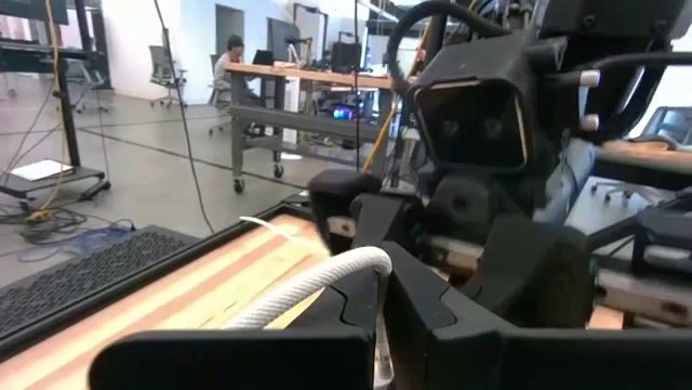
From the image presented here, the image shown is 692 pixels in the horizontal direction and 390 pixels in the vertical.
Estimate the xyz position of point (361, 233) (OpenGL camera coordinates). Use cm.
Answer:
(0.6, -1.7, -17.1)

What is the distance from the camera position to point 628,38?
0.160 meters

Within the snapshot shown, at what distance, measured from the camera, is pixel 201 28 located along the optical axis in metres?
5.189

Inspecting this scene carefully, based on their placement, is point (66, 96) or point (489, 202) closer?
point (489, 202)

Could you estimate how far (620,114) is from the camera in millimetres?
178

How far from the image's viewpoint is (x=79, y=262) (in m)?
0.809

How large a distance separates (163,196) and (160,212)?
1.045ft

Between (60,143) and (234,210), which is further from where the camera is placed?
(60,143)

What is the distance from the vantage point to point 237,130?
285.3 centimetres

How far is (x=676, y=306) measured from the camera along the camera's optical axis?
0.395 feet

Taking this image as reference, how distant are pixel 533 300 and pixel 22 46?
121.25 inches

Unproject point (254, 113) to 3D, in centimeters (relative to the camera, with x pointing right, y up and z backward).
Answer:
(-72.0, 64.9, -266.9)

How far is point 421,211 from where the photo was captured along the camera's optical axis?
18.1 centimetres

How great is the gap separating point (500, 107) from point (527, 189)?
0.141ft

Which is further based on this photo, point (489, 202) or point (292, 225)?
point (292, 225)

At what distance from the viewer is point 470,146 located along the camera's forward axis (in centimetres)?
16.2

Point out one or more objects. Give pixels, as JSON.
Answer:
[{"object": "white cable", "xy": [315, 284]}]

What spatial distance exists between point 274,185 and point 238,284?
281.1cm
